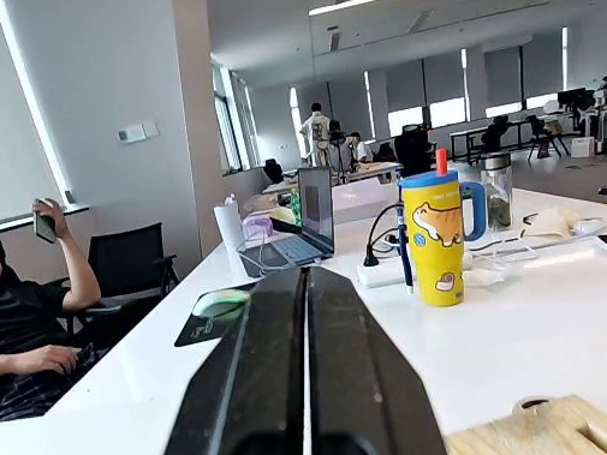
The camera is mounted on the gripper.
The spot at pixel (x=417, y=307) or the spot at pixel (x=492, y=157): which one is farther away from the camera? spot at pixel (x=492, y=157)
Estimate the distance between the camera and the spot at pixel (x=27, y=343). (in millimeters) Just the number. 1048
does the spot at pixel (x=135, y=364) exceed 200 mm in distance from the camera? Yes
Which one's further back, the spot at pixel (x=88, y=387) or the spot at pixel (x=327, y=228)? spot at pixel (x=327, y=228)
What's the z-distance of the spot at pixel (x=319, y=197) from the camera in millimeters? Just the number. 1070
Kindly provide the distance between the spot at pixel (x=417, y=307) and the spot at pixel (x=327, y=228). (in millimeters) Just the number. 462
